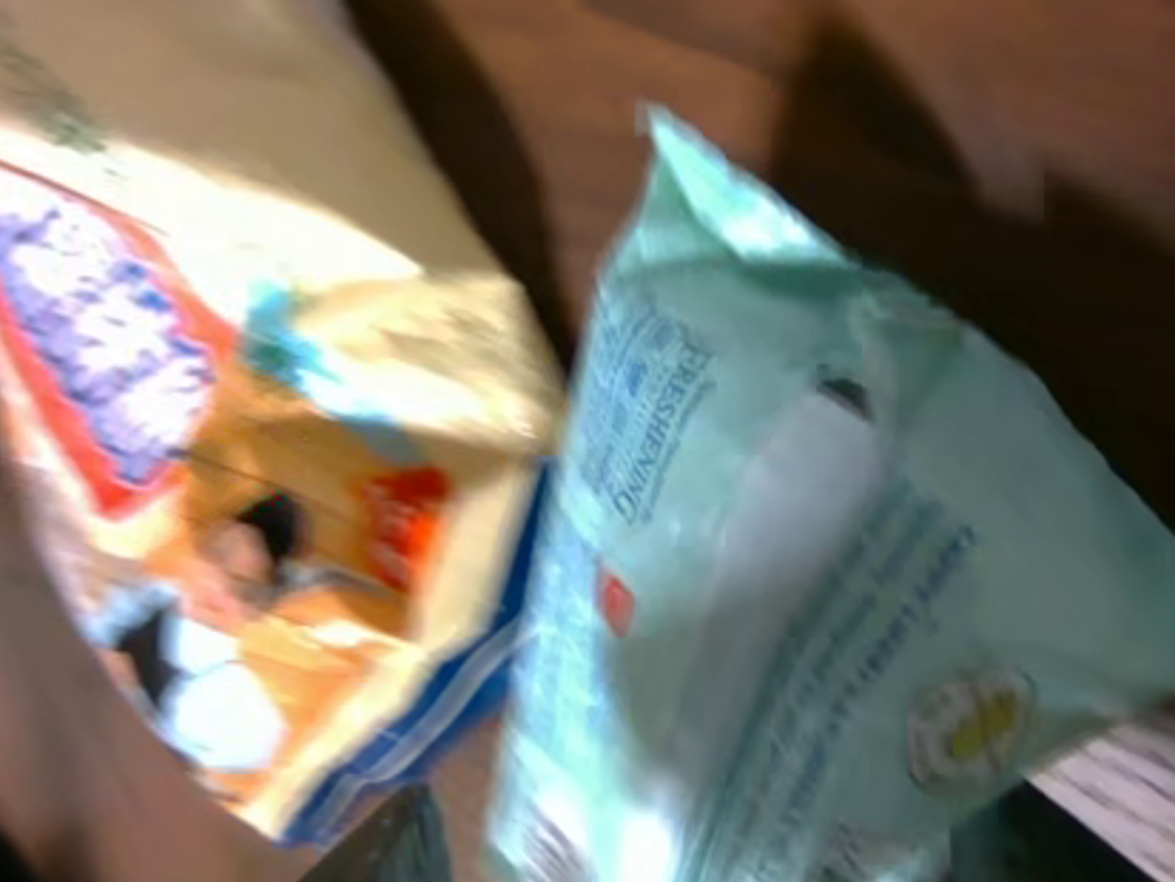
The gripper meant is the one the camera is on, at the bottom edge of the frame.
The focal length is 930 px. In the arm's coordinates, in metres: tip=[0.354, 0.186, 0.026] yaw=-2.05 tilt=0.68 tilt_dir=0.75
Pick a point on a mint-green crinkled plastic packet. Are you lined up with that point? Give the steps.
Mint-green crinkled plastic packet: at (866, 596)
Going straight down, the gripper lands at: (690, 832)
Offset right in the picture ~ 0.018 m
Offset up in the picture ~ 0.030 m
Picture right, in the arm's axes = (cos(yaw), sin(yaw)) = (cos(-2.05), sin(-2.05)) = (-0.461, -0.887)
Picture up, in the arm's axes = (-sin(yaw), cos(yaw)) = (0.887, -0.461)
Move = offset right * picture right + offset up * picture up = 0.018 * (-0.461, -0.887) + 0.030 * (0.887, -0.461) = (0.018, -0.030) m
New position = tip + move = (0.354, 0.186) + (0.018, -0.030) = (0.372, 0.156) m
Distance to move = sqrt(0.018**2 + (-0.030)**2) = 0.035 m
Lined up (within 0.02 m)? 0.035 >= 0.02, so no
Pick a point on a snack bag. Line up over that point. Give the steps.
Snack bag: at (271, 385)
Going straight down, the gripper lands at: (690, 832)
Offset right in the picture ~ -0.075 m
Offset up in the picture ~ 0.043 m
Picture right, in the arm's axes = (cos(yaw), sin(yaw)) = (cos(-2.05), sin(-2.05)) = (-0.461, -0.887)
Picture up, in the arm's axes = (-sin(yaw), cos(yaw)) = (0.887, -0.461)
Move = offset right * picture right + offset up * picture up = -0.075 * (-0.461, -0.887) + 0.043 * (0.887, -0.461) = (0.073, 0.047) m
New position = tip + move = (0.354, 0.186) + (0.073, 0.047) = (0.427, 0.233) m
Distance to move = sqrt(0.073**2 + 0.047**2) = 0.087 m
Already lined up (within 0.02 m)? 0.087 >= 0.02, so no
